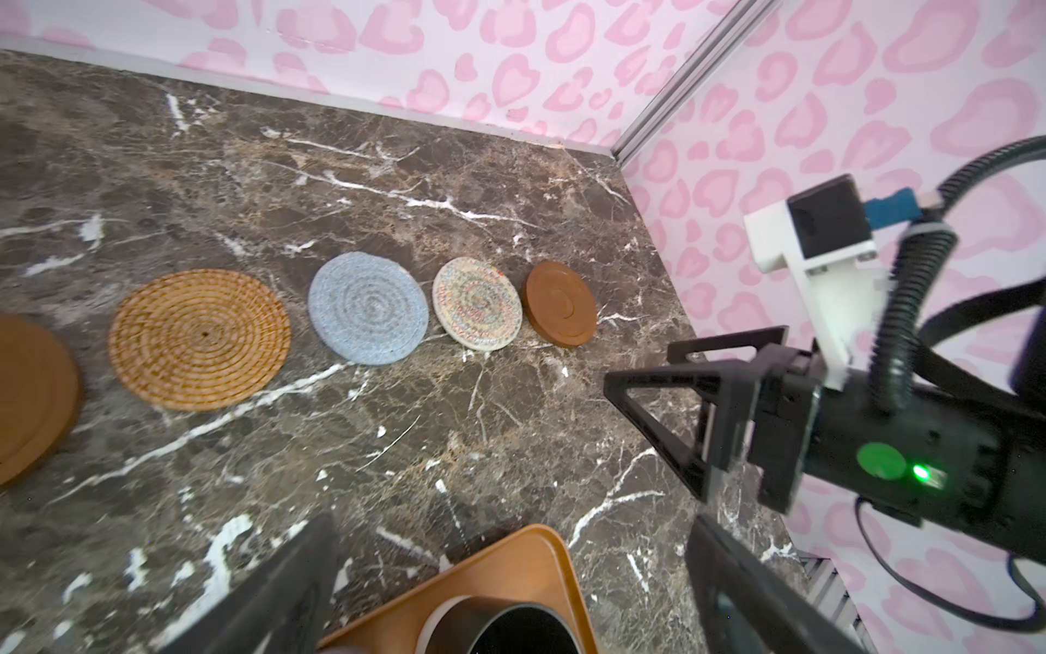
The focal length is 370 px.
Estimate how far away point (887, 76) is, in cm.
44.5
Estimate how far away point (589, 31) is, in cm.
49.1
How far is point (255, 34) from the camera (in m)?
0.367
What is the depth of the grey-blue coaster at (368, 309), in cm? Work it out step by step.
True size ≈ 10.8 cm
Edge pixels: (318, 271), (416, 345)
Size in the image = √((416 - 318)² + (345 - 271)²) = 123 px
Depth = focal length × true size / size in the image = 370 × 10.8 / 123 = 32.5 cm
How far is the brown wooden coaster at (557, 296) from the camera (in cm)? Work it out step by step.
True size ≈ 10.7 cm
Edge pixels: (533, 269), (585, 341)
Size in the image = √((585 - 533)² + (341 - 269)²) = 89 px
Depth = focal length × true size / size in the image = 370 × 10.7 / 89 = 44.5 cm
